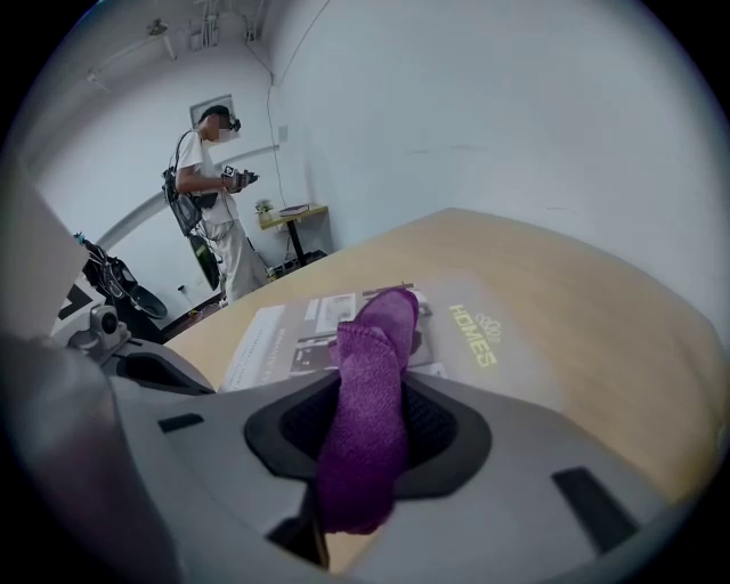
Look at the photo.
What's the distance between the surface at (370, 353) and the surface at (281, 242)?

92.2 inches

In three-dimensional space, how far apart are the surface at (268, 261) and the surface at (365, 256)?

84.0 inches

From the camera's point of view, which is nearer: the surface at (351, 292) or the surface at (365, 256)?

The surface at (351, 292)

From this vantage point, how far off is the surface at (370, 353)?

3.5 inches

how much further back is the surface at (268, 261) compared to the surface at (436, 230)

63.9 inches

